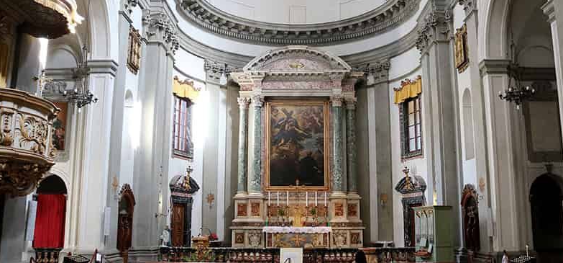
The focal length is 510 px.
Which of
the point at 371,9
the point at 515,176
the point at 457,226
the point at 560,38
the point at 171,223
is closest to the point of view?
the point at 560,38

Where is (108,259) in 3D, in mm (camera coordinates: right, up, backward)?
(-4586, -3372, -13688)

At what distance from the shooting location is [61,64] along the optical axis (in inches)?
620

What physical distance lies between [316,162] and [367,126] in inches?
114

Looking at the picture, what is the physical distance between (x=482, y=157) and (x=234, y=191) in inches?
462

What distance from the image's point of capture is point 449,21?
56.2ft

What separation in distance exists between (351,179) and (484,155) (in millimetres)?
8727

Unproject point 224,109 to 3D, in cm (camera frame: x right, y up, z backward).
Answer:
(-255, 97, -2318)

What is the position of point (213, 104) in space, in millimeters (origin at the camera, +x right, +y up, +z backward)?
(-3011, 1172, -22770)

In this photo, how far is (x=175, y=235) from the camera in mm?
19746

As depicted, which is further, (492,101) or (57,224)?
(57,224)

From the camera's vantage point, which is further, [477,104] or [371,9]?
[371,9]

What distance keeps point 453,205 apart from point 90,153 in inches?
435

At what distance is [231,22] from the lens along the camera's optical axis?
76.0 ft

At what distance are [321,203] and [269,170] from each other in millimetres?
2673

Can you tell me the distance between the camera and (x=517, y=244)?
1289 cm

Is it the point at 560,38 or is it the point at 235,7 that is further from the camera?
the point at 235,7

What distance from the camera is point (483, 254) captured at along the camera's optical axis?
45.4 feet

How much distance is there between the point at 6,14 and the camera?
8.71 m

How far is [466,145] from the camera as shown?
630 inches

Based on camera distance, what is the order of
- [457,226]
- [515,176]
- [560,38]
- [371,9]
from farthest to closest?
[371,9] → [457,226] → [515,176] → [560,38]

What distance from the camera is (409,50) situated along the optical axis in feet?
69.6

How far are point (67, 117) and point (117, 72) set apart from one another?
214 cm
